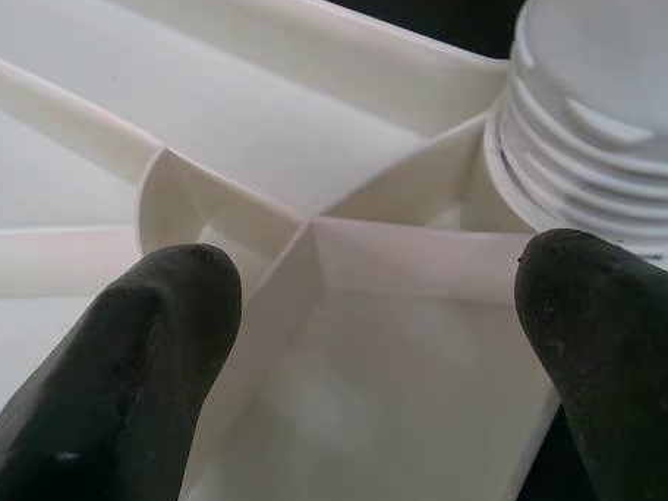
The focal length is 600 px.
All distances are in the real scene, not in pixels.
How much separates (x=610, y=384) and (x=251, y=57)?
0.157m

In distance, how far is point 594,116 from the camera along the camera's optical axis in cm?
11.0

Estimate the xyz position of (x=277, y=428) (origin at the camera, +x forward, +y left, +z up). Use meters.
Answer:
(0.140, 0.013, -0.041)

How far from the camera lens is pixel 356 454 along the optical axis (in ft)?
0.468

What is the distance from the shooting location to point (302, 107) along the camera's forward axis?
0.639 feet

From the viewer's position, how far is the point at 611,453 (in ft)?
0.250

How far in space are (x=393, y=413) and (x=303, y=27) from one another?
116 millimetres

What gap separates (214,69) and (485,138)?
0.309 ft

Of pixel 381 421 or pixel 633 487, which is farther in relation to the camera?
pixel 381 421

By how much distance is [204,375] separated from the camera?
9.1cm

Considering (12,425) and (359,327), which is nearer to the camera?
(12,425)

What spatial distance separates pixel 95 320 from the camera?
6.8cm

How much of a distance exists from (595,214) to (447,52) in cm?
6.0

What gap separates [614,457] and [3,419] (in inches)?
2.76

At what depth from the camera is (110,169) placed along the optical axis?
182 mm

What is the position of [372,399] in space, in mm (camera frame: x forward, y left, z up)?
(149, -10, -36)

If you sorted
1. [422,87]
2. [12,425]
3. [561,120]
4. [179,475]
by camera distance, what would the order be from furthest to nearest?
[422,87] → [561,120] → [179,475] → [12,425]

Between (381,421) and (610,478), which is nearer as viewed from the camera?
(610,478)

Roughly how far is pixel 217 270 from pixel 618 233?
86mm

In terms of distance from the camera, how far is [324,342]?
0.504 feet

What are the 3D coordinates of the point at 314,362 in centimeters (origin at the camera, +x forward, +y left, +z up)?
(15.0, 0.5, -2.8)

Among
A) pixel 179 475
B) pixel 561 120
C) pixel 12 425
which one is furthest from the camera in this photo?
pixel 561 120

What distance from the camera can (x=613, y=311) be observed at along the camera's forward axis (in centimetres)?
7.6
